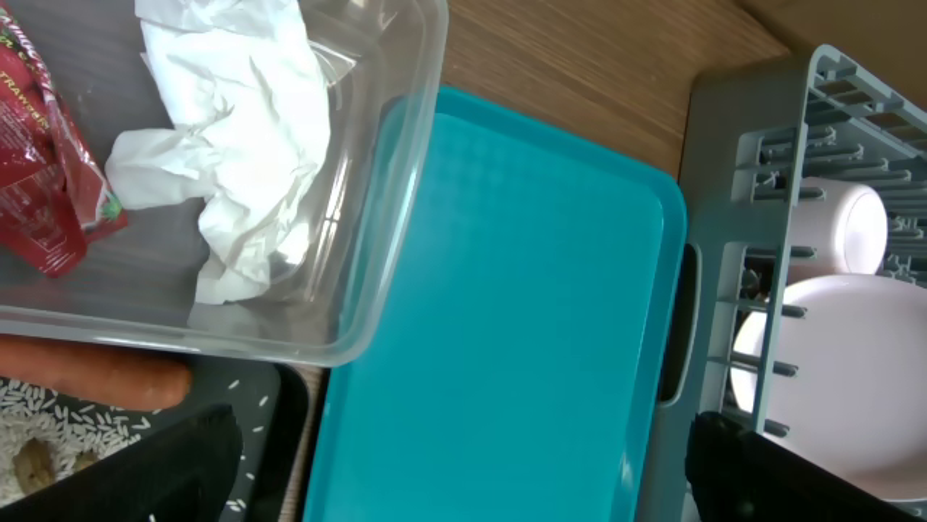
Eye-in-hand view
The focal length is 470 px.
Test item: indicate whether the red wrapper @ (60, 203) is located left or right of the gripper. Left, as far as I can tell.
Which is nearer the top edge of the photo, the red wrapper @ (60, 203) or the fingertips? The red wrapper @ (60, 203) is closer to the top edge than the fingertips.
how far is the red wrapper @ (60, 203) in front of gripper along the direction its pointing 5.3 in more.
